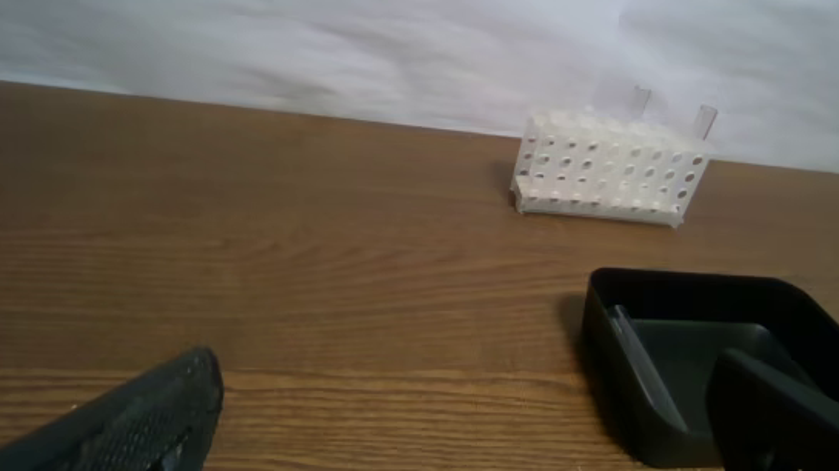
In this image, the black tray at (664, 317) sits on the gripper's right.
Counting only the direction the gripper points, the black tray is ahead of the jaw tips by 236 millimetres.
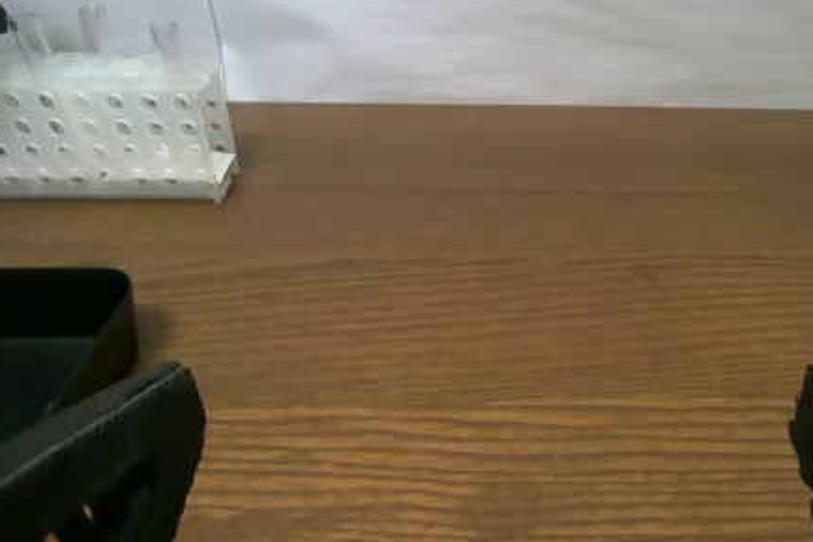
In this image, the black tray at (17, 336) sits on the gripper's left.
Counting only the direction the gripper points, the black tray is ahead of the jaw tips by 148 millimetres.
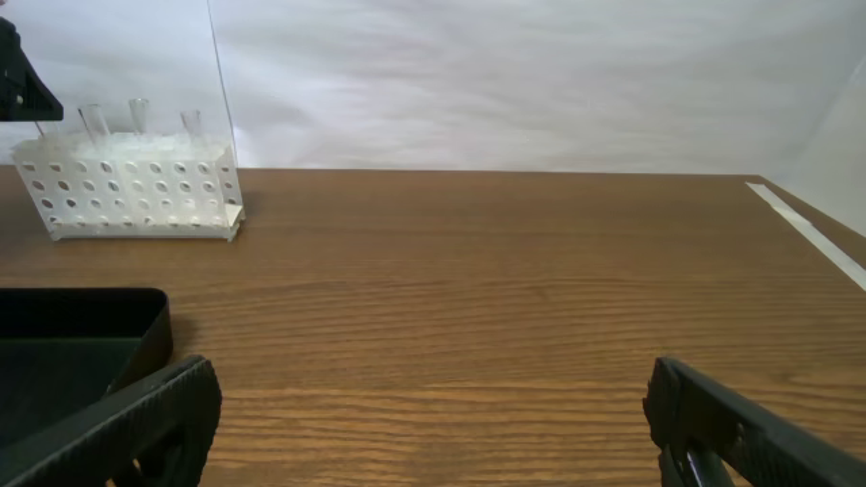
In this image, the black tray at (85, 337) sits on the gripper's left.
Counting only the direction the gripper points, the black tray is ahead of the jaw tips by 147 millimetres.
